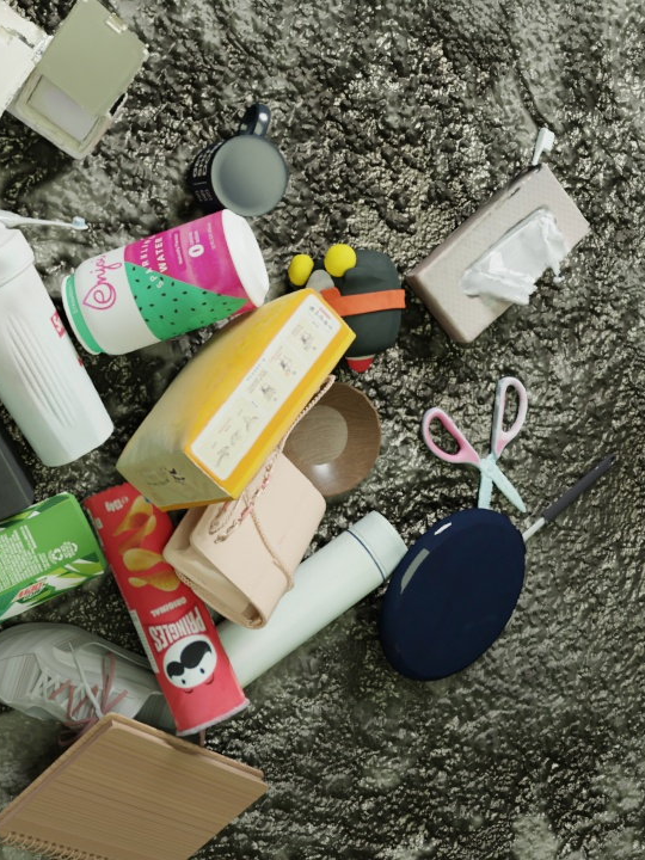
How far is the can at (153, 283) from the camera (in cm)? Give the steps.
Edges: (68, 322), (262, 253)
True span parallel to the image plane: about 18.0 cm
Span in pixels = sqrt((262 - 68)^2 + (322 - 253)^2) = 206 px
Focal length: about 1100 px
Depth = focal length * true span / span in pixels = 1100 * 18.0 / 206 = 96.1 cm
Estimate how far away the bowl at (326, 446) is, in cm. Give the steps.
Edges: (372, 404), (307, 477)
True span parallel to the image plane: about 9.8 cm
Span in pixels = sqrt((372 - 307)^2 + (477 - 404)^2) = 98 px
Depth = focal length * true span / span in pixels = 1100 * 9.8 / 98 = 110.0 cm
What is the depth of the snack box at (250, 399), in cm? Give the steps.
Edges: (318, 293), (155, 505)
True span parallel to the image plane: about 23.5 cm
Span in pixels = sqrt((318 - 155)^2 + (505 - 293)^2) = 267 px
Depth = focal length * true span / span in pixels = 1100 * 23.5 / 267 = 96.8 cm
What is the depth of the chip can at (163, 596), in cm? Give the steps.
Edges: (115, 485), (216, 724)
True span parallel to the image plane: about 23.8 cm
Span in pixels = sqrt((216 - 115)^2 + (724 - 485)^2) = 259 px
Depth = focal length * true span / span in pixels = 1100 * 23.8 / 259 = 101.1 cm
